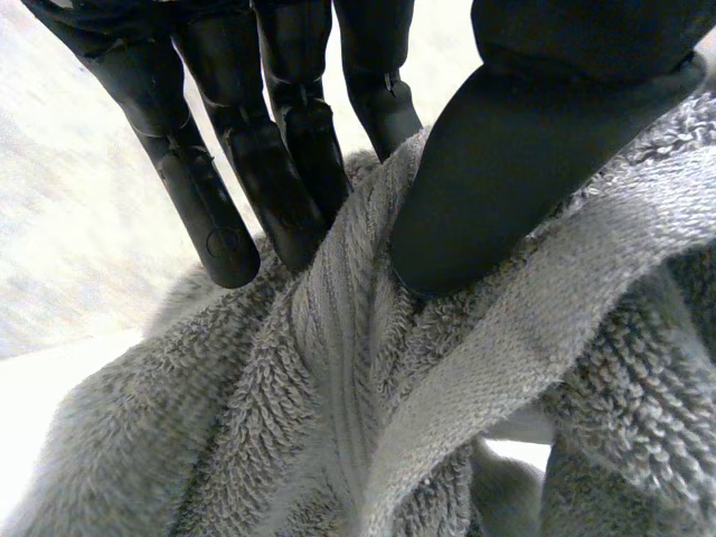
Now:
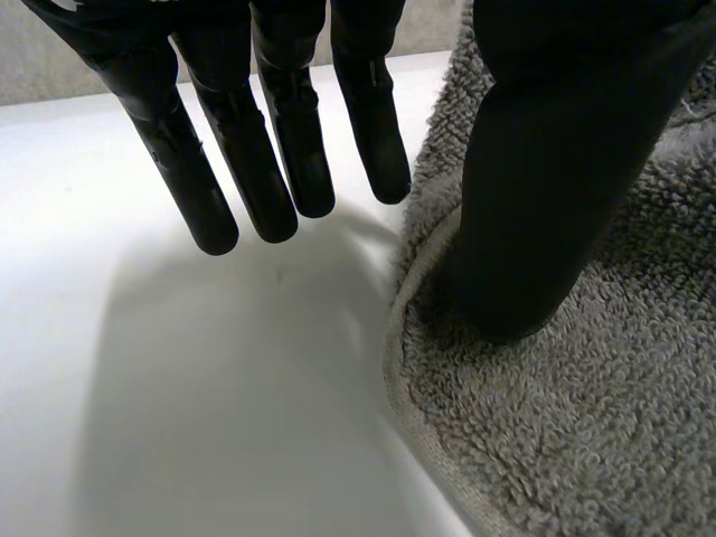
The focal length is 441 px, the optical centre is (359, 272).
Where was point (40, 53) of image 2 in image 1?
out of view
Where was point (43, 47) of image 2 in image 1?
out of view
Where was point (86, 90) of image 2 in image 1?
out of view
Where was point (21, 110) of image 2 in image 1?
out of view
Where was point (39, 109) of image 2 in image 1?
out of view
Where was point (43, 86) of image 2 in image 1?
out of view
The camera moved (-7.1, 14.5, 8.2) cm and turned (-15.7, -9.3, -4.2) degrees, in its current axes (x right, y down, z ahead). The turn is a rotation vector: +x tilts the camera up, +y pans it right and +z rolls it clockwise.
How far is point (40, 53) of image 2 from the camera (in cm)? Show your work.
In image 1: out of view, so can't triangulate
Depth by eye ≈ 50.1 cm
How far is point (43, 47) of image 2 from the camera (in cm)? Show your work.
In image 1: out of view, so can't triangulate
Depth by eye ≈ 49.9 cm
